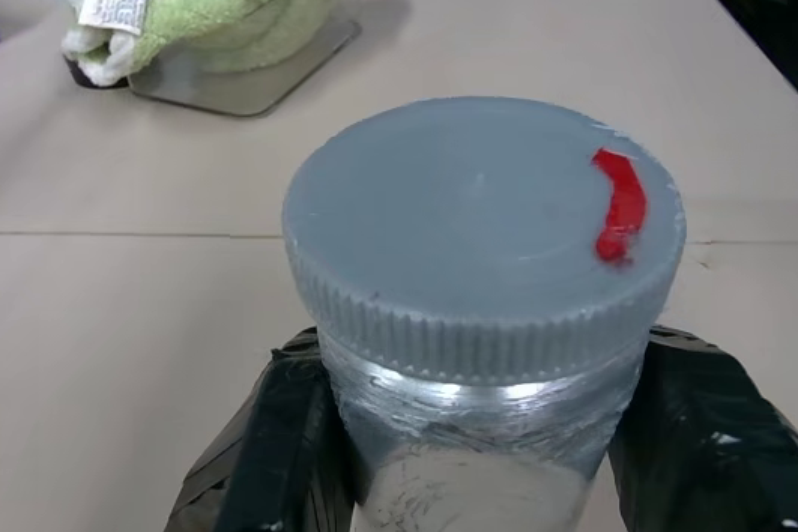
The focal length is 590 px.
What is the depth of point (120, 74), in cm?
29.3
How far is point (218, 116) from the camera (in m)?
0.334
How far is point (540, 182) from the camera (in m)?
0.066
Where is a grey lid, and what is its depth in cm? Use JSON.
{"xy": [444, 223], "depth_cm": 6.2}
